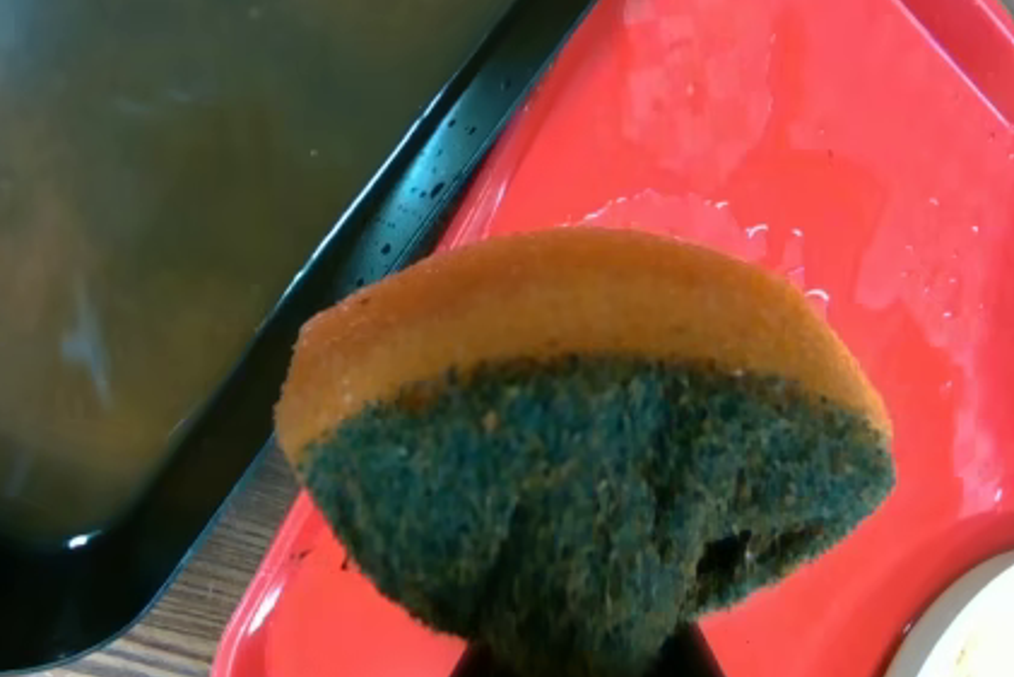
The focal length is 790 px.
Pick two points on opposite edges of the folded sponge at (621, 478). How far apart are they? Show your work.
Actual size ≈ 4.7 cm
Endpoints: (427, 258), (731, 603)
Size in the image = sqrt((731 - 427)^2 + (603 - 258)^2) = 460 px
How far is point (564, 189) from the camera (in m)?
0.209
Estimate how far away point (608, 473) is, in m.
0.066
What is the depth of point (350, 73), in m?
0.177
